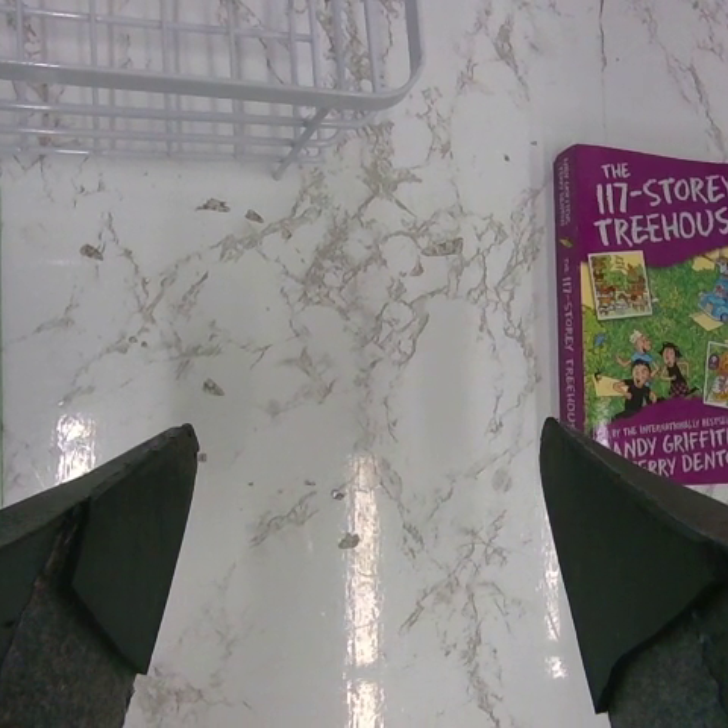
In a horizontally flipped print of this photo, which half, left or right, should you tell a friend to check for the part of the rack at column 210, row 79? Right
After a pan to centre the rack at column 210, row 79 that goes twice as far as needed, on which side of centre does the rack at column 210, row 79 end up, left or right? Right
